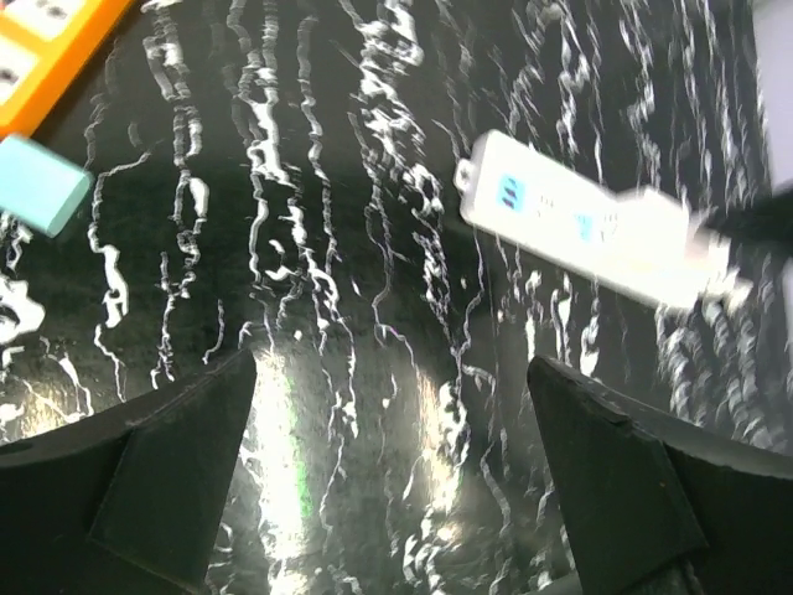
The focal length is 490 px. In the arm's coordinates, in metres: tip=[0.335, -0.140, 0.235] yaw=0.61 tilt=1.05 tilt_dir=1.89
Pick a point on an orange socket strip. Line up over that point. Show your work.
Orange socket strip: pixel (50, 37)
Going straight down, the gripper lands at: (255, 359)
Error right in the picture ~ -0.132 m
Error up in the picture ~ 0.186 m
Picture right, in the arm's axes = (cos(yaw), sin(yaw)) = (cos(0.61), sin(0.61)) = (0.820, 0.573)
Picture up, in the arm's axes = (-sin(yaw), cos(yaw)) = (-0.573, 0.820)
Move = error right * picture right + error up * picture up = -0.132 * (0.820, 0.573) + 0.186 * (-0.573, 0.820) = (-0.215, 0.077) m
New position = tip + move = (0.335, -0.140) + (-0.215, 0.077) = (0.120, -0.063) m
Distance to move = sqrt((-0.215)**2 + 0.077**2) = 0.228 m
Lined up before moving (within 0.02 m)? 0.228 >= 0.02, so no
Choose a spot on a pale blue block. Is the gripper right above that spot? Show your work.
Pale blue block: pixel (37, 186)
Going straight down, the gripper lands at: (255, 359)
Error right in the picture ~ -0.132 m
Error up in the picture ~ 0.099 m
Picture right, in the arm's axes = (cos(yaw), sin(yaw)) = (cos(0.61), sin(0.61)) = (0.820, 0.573)
Picture up, in the arm's axes = (-sin(yaw), cos(yaw)) = (-0.573, 0.820)
Move = error right * picture right + error up * picture up = -0.132 * (0.820, 0.573) + 0.099 * (-0.573, 0.820) = (-0.165, 0.006) m
New position = tip + move = (0.335, -0.140) + (-0.165, 0.006) = (0.170, -0.134) m
Distance to move = sqrt((-0.165)**2 + 0.006**2) = 0.165 m
Lined up (within 0.02 m)? 0.165 >= 0.02, so no
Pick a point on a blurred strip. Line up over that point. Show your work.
Blurred strip: pixel (582, 229)
Going straight down, the gripper lands at: (255, 359)
Error right in the picture ~ 0.292 m
Error up in the picture ~ 0.124 m
Picture right, in the arm's axes = (cos(yaw), sin(yaw)) = (cos(0.61), sin(0.61)) = (0.820, 0.573)
Picture up, in the arm's axes = (-sin(yaw), cos(yaw)) = (-0.573, 0.820)
Move = error right * picture right + error up * picture up = 0.292 * (0.820, 0.573) + 0.124 * (-0.573, 0.820) = (0.168, 0.269) m
New position = tip + move = (0.335, -0.140) + (0.168, 0.269) = (0.503, 0.129) m
Distance to move = sqrt(0.168**2 + 0.269**2) = 0.317 m
Lined up before moving (within 0.02 m)? 0.317 >= 0.02, so no
